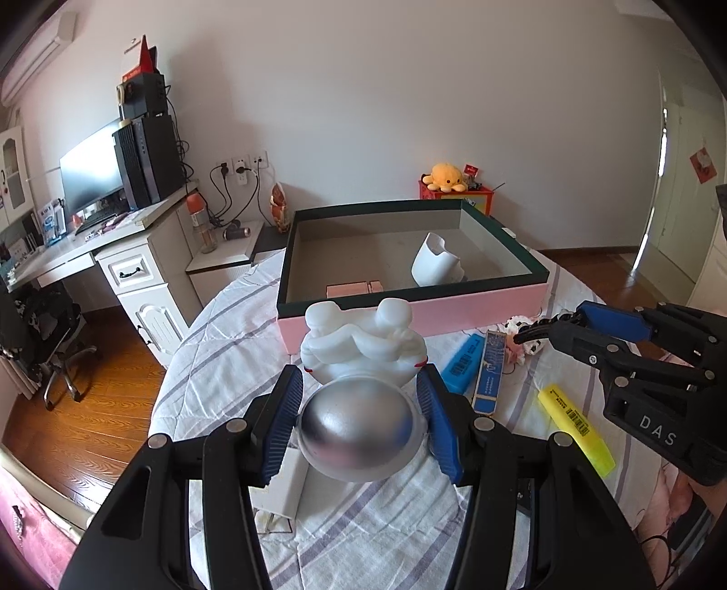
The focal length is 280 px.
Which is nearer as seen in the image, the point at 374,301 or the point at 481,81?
the point at 374,301

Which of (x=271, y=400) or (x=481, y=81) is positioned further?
(x=481, y=81)

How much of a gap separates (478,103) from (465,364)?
1.48 metres

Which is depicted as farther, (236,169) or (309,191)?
(309,191)

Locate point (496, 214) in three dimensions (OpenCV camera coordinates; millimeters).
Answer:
(852, -515, 1500)

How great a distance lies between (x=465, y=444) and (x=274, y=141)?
1.36 meters

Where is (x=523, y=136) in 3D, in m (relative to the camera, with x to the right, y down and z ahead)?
(0.962, -0.941, 1.206)

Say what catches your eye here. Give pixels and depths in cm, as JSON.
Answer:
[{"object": "blue highlighter", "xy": [463, 363], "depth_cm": 22.9}, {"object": "narrow blue-and-gold packet", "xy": [490, 372], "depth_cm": 20.8}]

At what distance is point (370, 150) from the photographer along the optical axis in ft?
3.98

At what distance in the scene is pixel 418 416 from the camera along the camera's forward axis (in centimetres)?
9.1

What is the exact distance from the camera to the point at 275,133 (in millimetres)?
1091

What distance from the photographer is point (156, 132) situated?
0.76m

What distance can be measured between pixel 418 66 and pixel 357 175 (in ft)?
2.16

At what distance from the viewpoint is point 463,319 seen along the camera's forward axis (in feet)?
0.87

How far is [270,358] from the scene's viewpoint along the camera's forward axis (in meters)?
0.26

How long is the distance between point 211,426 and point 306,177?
126.4 cm

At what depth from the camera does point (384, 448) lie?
0.269 ft

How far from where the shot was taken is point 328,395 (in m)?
0.09
